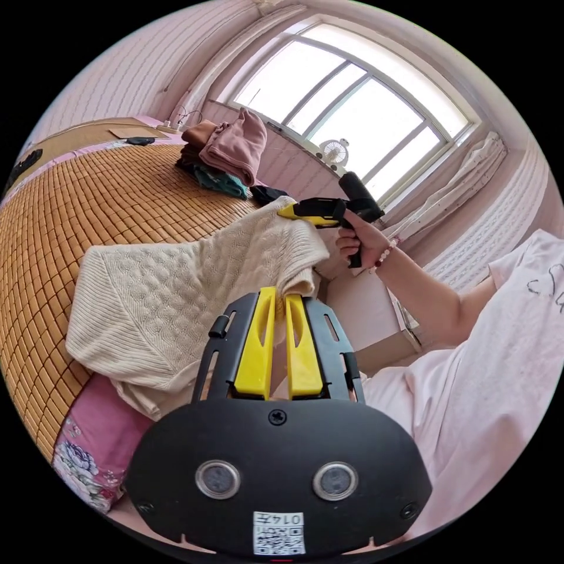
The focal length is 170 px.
1. How far away does pixel (328, 284) sit from the point where this was shot? In metres, please.
approximately 2.08 meters
2. how far away is pixel (329, 264) from the camera in this shot
In metres, please.
approximately 1.95 meters
3. Estimate, in the real 3D scene, the distance from pixel (328, 284) to pixel (332, 271). In metres, please.
approximately 0.17 meters
4. Looking at this photo, is pixel (332, 271) or pixel (397, 233) farther from where the picture was taken?
pixel (332, 271)
